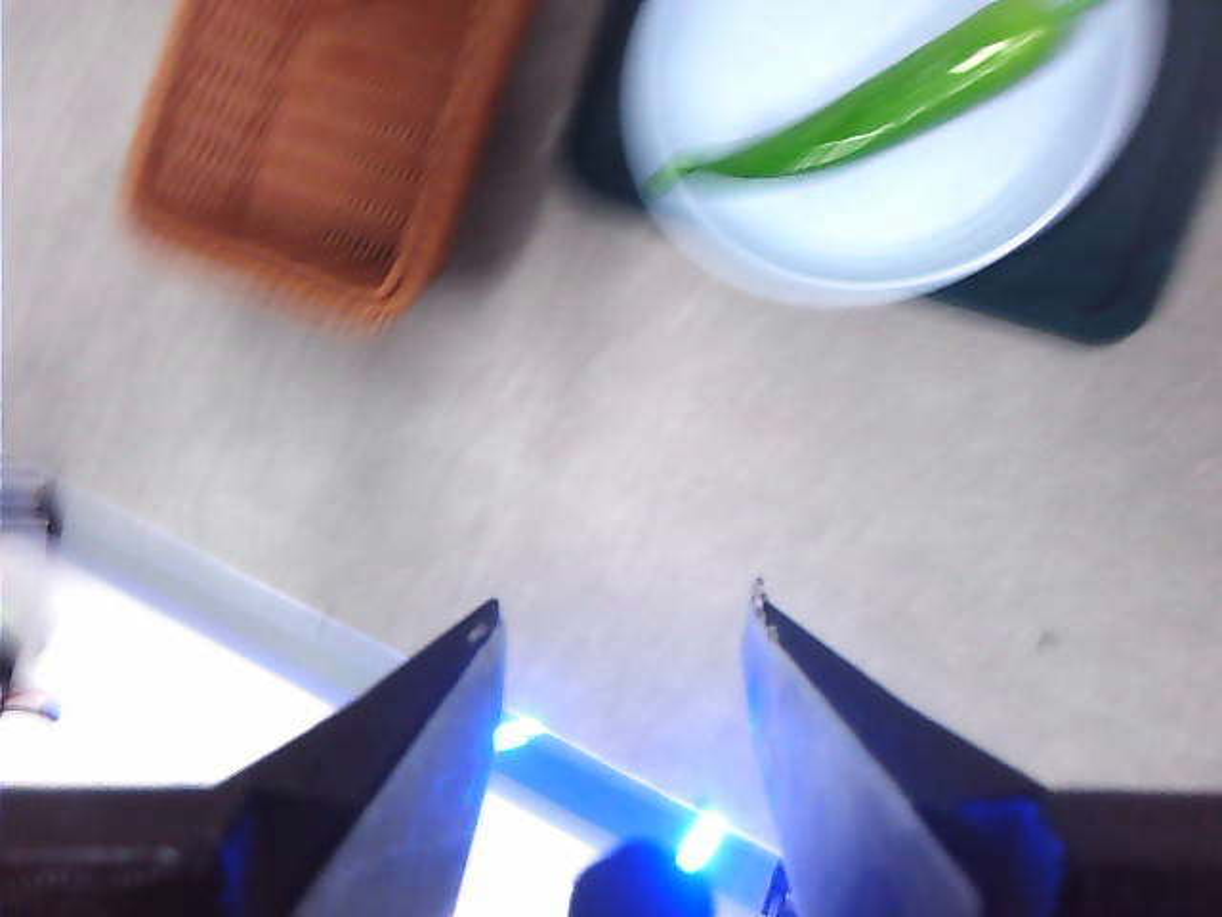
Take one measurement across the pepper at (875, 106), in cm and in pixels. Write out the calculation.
Actual span ≈ 2.8 cm
Edge pixels: (864, 82), (894, 144)
Span in the image = sqrt((894 - 864)^2 + (144 - 82)^2) = 69 px
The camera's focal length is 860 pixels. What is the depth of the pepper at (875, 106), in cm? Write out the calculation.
Depth = focal length * actual span / span in the image = 860 * 2.8 / 69 = 34.9 cm
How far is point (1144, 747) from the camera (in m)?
0.326
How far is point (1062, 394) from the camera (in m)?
0.343
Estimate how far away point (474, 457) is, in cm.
43.6
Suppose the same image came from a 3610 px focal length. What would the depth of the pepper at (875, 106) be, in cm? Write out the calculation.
Depth = focal length * actual span / span in the image = 3610 * 2.8 / 69 = 146.5 cm
